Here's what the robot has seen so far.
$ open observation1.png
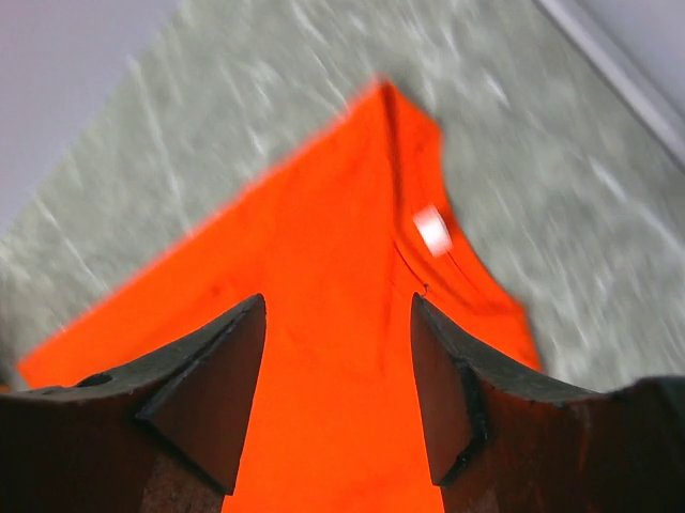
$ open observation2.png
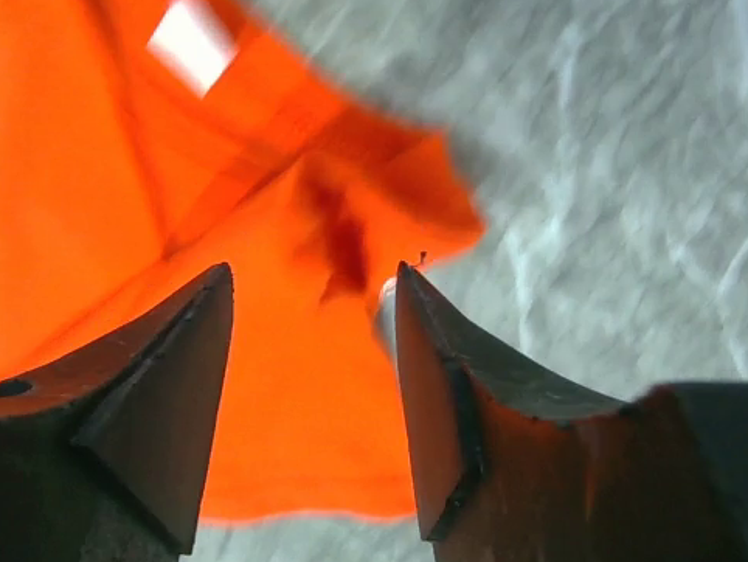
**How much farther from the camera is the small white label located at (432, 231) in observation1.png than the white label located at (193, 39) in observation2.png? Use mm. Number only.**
141

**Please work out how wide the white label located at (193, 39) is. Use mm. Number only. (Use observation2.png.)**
27

